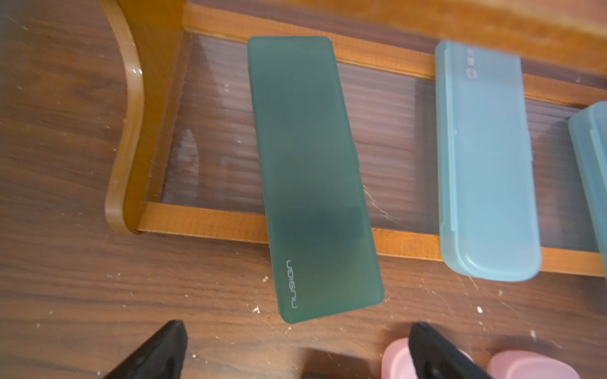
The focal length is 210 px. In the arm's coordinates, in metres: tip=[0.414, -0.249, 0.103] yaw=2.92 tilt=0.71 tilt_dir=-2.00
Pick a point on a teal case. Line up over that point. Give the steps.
Teal case: at (325, 265)
Where the gripper would land: (294, 307)
Offset right in the picture ≈ 0.020 m
Offset up in the picture ≈ 0.023 m
Picture right, in the arm's axes = (cos(yaw), sin(yaw)) = (cos(2.92), sin(2.92)) = (-0.976, 0.220)
Picture up, in the arm's axes = (-sin(yaw), cos(yaw)) = (-0.220, -0.976)
Move = offset right × picture right + offset up × picture up = 0.020 × (-0.976, 0.220) + 0.023 × (-0.220, -0.976) = (-0.025, -0.018) m
New position = tip + move = (0.414, -0.249) + (-0.025, -0.018) = (0.389, -0.267) m
Length of the move = √((-0.025)² + (-0.018)²) = 0.031 m
Lined up already (within 0.02 m)? 0.031 ≥ 0.02, so no
